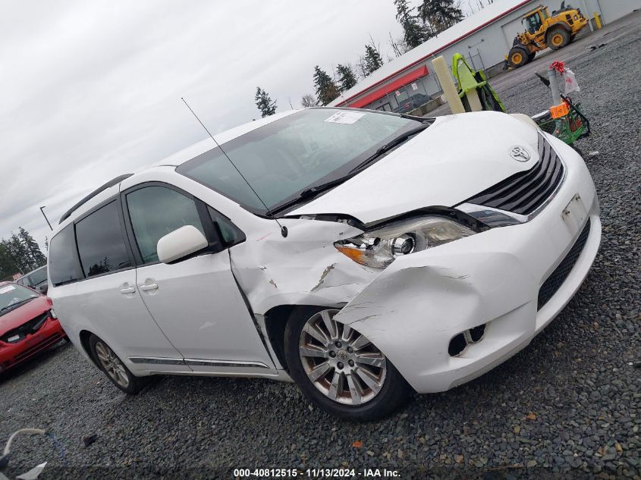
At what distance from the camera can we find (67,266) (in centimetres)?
475

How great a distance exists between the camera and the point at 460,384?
2367 millimetres

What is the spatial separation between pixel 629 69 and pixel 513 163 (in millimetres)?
10323

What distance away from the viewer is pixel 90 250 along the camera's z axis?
4.32 m

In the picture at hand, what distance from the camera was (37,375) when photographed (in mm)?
7855

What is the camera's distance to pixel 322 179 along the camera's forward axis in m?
2.98

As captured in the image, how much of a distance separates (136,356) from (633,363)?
11.5 ft

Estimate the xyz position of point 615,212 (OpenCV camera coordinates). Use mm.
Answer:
(2348, -217, 4031)

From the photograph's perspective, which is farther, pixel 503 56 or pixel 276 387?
pixel 503 56

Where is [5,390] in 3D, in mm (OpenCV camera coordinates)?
(-4855, 2328, 7812)

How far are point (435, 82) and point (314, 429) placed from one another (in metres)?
37.8

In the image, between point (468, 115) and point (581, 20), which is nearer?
point (468, 115)

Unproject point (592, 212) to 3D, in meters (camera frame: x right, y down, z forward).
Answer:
(1.56, -0.16, 2.91)

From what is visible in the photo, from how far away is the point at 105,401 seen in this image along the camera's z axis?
517cm

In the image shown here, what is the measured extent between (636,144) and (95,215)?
5.45 meters

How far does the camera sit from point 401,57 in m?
43.9

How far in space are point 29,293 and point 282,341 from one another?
8712 millimetres

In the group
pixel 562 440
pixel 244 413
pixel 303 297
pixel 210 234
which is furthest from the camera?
pixel 244 413

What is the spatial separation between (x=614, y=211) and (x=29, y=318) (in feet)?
28.3

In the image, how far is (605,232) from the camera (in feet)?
12.3

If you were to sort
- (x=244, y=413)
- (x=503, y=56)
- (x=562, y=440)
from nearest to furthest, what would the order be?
(x=562, y=440)
(x=244, y=413)
(x=503, y=56)

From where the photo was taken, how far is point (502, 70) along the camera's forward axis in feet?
103

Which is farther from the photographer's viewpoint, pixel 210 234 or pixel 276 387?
pixel 276 387
